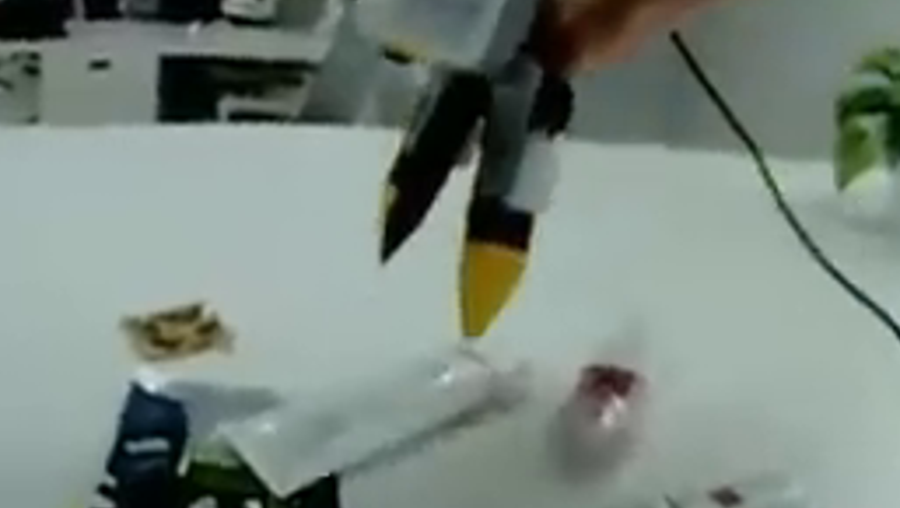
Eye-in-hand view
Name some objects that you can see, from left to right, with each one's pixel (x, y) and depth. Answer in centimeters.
1. white plastic package: [313, 436], 36.6 cm
2. clear plastic wrapper: [600, 422], 38.4 cm

